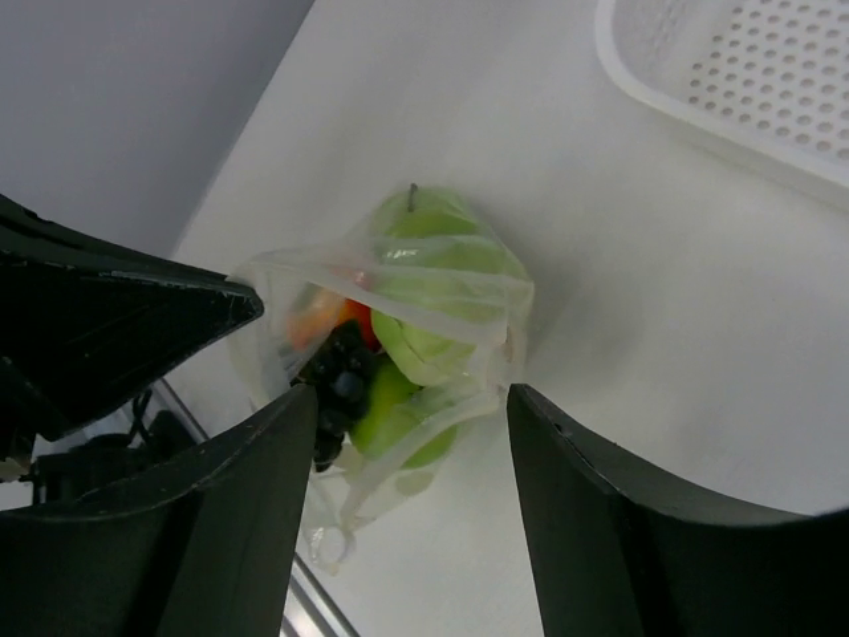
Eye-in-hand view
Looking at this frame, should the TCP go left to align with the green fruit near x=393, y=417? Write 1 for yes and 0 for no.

1

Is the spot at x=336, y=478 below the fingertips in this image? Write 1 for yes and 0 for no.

1.

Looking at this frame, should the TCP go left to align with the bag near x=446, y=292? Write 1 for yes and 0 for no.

0

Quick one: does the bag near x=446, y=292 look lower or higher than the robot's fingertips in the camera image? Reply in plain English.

The bag near x=446, y=292 is higher in the camera image.

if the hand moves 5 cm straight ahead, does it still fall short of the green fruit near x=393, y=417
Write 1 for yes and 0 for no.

1

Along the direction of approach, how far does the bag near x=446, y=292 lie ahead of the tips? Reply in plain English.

Looking down the gripper's axis, the fingertips are behind the bag near x=446, y=292 by 4.5 in.

